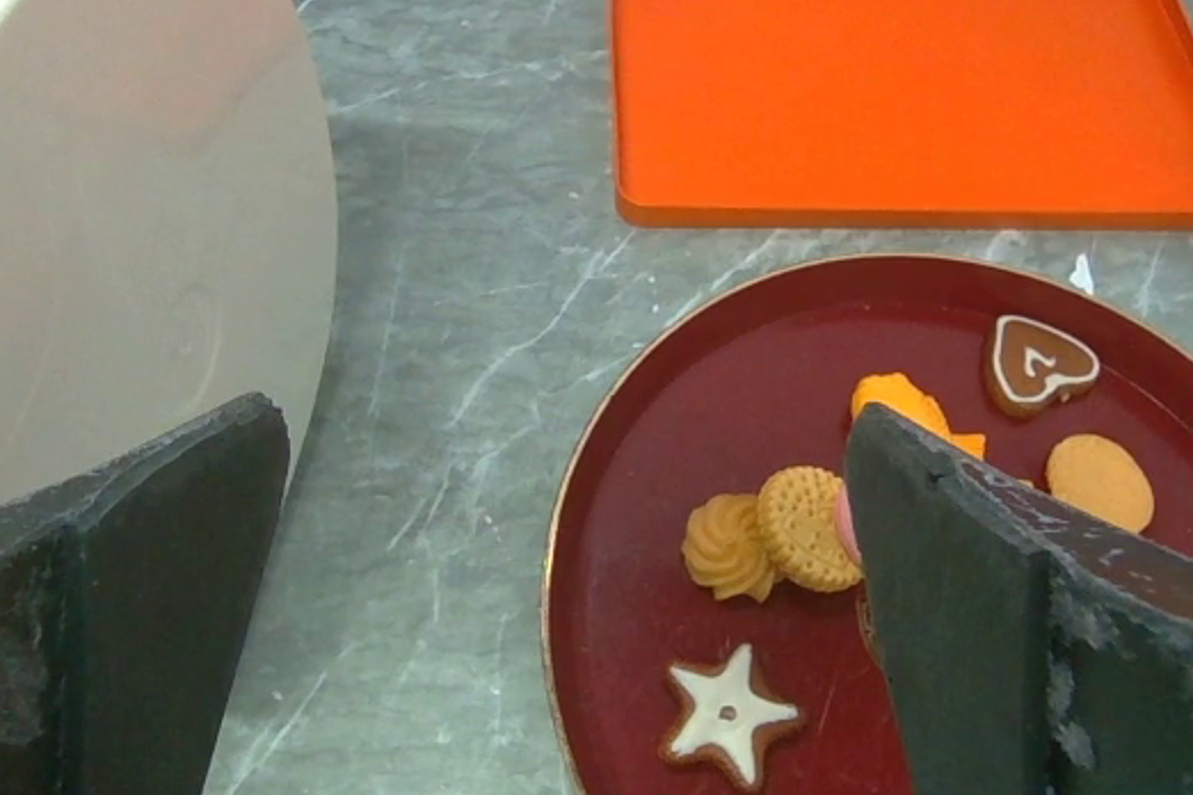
**Question:** Which way along the image's horizontal axis does the star need to go to meet the heart? Reply with left or right. Return JSON.
**Answer:** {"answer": "right"}

**Question:** Quick check: is the heart less than 9 centimetres wide? Return JSON.
**Answer:** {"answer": true}

**Question:** is the heart down or up from the star in the photo? one word answer
Return JSON.
**Answer:** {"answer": "up"}

